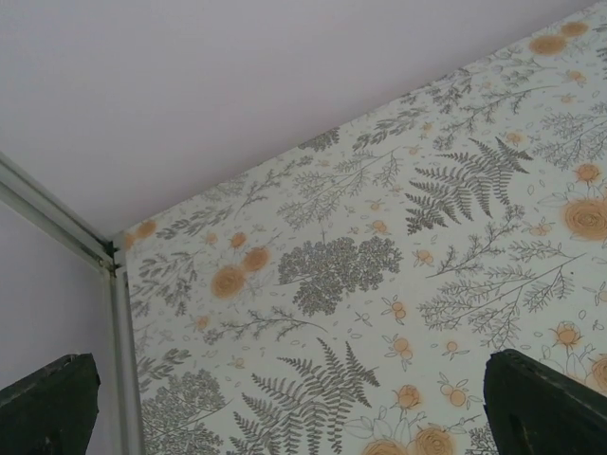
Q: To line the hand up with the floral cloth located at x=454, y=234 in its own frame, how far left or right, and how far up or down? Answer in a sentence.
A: Shift 16.8 centimetres right and 11.0 centimetres down.
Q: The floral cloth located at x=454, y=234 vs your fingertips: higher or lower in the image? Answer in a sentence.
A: The floral cloth located at x=454, y=234 is higher in the image.
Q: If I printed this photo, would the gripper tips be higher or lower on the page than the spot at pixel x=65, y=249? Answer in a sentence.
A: In the photo, the gripper tips appear lower than the spot at pixel x=65, y=249.
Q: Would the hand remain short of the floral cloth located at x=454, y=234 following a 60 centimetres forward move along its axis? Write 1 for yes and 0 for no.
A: 0
